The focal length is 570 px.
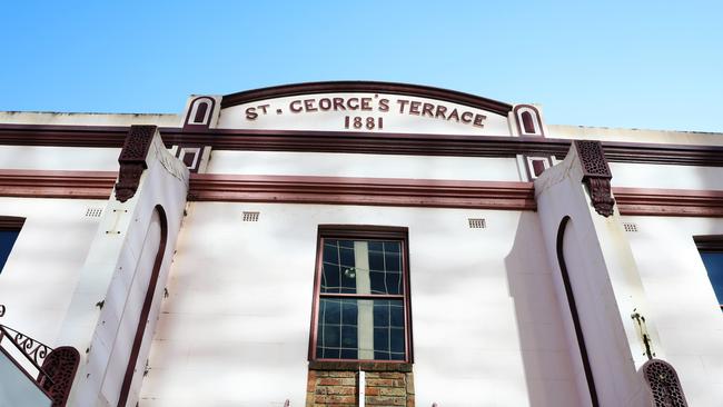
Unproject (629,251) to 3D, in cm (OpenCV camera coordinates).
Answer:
(329, 60, 704)

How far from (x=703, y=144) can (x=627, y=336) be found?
19.6ft

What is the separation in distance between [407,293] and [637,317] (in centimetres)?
302

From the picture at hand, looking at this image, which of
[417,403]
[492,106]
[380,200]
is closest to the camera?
[417,403]

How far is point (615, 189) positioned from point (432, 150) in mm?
3061

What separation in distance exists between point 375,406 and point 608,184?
13.9 feet

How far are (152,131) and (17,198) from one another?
2.93 m

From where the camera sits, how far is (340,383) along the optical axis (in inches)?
283

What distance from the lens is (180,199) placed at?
29.2ft

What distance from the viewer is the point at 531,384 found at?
7254 millimetres

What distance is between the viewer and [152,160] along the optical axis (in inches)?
303

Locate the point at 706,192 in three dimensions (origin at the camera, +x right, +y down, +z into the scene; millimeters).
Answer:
(5568, -170, 9227)

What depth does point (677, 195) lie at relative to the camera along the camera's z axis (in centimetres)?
914

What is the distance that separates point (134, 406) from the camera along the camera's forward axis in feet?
22.6

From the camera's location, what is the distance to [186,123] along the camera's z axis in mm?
10430

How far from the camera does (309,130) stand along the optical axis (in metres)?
10.3

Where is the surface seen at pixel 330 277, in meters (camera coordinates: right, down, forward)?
(-0.45, 1.09, 8.42)

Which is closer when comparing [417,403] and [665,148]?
[417,403]

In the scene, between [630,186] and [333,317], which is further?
[630,186]

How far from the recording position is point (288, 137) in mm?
10086

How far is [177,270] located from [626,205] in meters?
6.99

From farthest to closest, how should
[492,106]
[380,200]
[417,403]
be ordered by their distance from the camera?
[492,106] → [380,200] → [417,403]
